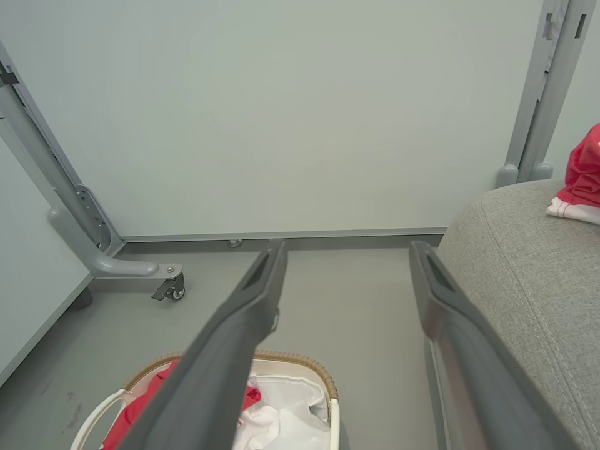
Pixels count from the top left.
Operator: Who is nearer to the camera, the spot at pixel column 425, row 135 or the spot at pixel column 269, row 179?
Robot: The spot at pixel column 425, row 135 is closest.
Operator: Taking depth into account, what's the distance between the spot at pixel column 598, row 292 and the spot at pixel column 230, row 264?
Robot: Roughly 75.0 cm.
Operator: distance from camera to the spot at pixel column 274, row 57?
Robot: It's roughly 54.7 cm from the lens.
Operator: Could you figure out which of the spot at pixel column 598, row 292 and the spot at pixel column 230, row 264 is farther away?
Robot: I think the spot at pixel column 230, row 264.
